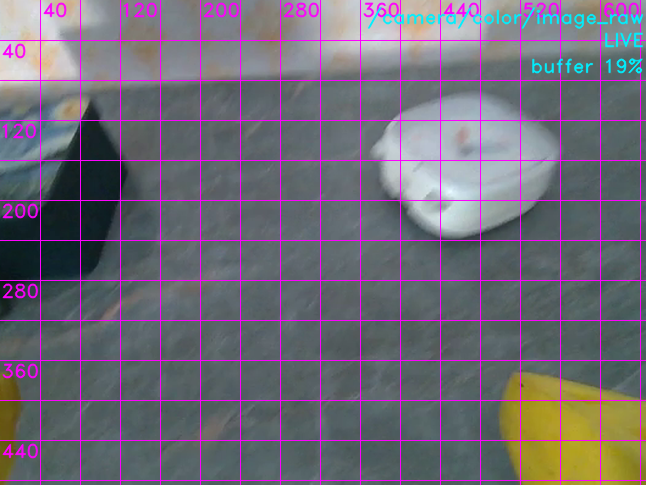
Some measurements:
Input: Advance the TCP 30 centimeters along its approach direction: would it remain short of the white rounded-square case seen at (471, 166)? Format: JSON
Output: {"answer": false}
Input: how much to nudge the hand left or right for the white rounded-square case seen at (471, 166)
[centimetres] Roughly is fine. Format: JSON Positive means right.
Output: {"right_cm": 13}
